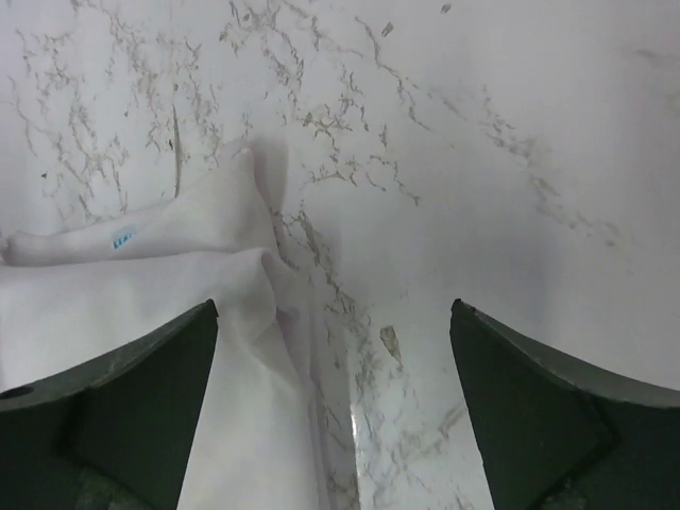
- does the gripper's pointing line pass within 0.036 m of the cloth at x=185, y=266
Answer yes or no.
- no
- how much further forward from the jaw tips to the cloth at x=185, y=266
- about 3.2 cm
